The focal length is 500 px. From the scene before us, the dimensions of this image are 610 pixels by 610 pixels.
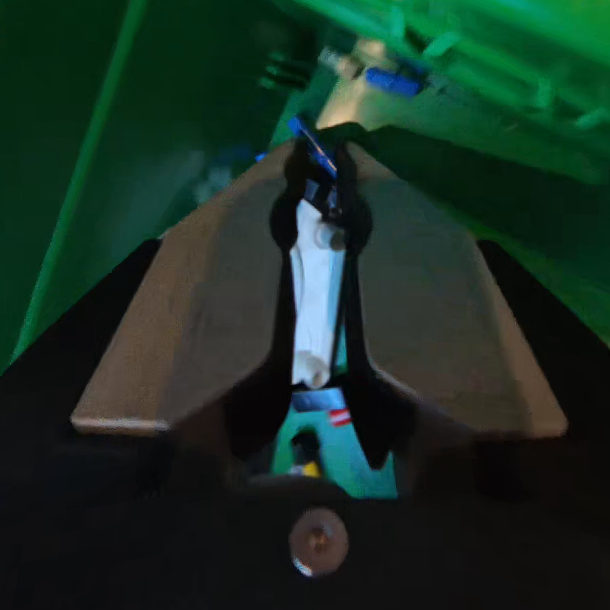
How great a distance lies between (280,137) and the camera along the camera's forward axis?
15.1 centimetres

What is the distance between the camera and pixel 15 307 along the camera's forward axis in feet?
0.333

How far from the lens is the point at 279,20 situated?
0.360 ft

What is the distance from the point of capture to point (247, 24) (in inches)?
3.97

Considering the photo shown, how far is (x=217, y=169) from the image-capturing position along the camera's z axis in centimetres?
13.6

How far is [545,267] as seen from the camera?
0.467 feet

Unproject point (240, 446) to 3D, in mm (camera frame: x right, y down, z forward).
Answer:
(-9, 18, 79)

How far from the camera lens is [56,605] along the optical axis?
0.177ft

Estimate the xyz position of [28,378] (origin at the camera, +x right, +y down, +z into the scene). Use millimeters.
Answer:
(-38, 9, 75)

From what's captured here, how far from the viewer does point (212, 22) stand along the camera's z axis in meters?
0.092

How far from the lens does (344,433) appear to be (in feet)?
0.609

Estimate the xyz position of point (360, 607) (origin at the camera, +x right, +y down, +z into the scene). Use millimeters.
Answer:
(5, 26, 53)
